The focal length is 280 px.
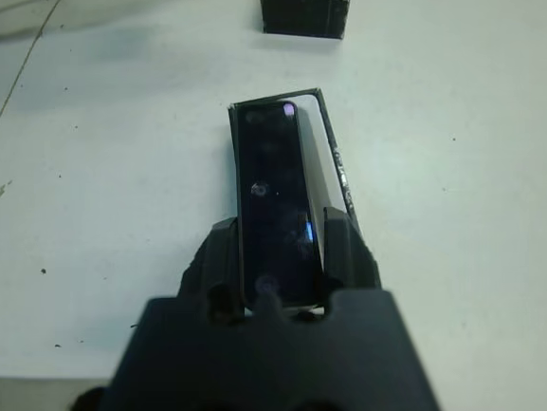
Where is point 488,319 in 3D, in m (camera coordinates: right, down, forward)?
(0.101, 0.053, 0.125)

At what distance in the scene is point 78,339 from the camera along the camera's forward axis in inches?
5.10

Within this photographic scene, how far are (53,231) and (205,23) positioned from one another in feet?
0.562

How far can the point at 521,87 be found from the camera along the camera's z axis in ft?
0.578

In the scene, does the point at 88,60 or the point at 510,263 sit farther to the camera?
the point at 88,60

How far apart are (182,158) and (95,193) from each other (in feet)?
0.172

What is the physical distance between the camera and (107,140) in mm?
176

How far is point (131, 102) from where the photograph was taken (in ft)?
0.614

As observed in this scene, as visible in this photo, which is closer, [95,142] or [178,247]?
[178,247]

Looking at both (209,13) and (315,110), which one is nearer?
(315,110)

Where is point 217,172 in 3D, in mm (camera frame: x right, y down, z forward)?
(-32, -19, 163)

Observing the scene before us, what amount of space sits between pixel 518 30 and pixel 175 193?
253 millimetres

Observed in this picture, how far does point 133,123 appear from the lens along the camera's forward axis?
0.180 metres

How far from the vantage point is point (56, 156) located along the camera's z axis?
0.569 feet

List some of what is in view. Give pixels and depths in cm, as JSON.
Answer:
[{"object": "box", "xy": [329, 152], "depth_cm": 13.4}]

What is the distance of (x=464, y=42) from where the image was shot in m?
0.193

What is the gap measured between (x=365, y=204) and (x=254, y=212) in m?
0.072

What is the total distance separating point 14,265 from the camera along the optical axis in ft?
0.481
